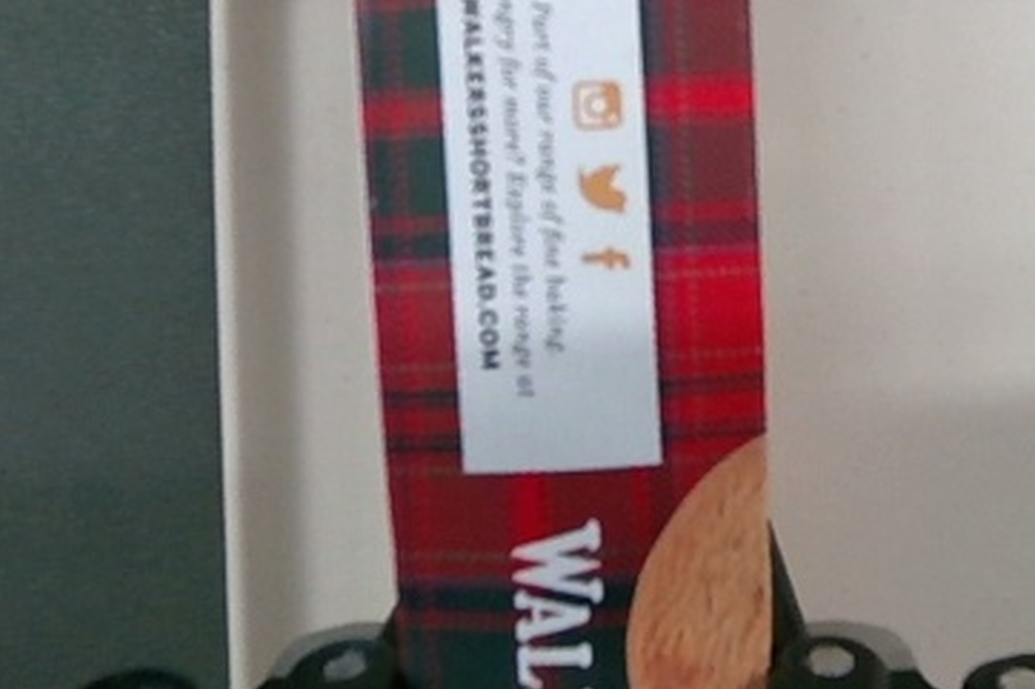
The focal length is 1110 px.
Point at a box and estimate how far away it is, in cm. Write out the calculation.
Pixel: (553, 130)
Edge pixels: (369, 206), (752, 184)
Span in the image = sqrt((752 - 369)^2 + (206 - 184)^2) = 384 px
Real span ≈ 3.6 cm
Distance = focal length * real span / span in the image = 1110 * 3.6 / 384 = 10.4 cm
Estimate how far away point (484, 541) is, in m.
0.107
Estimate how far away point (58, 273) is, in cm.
19.5
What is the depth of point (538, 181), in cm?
10.3
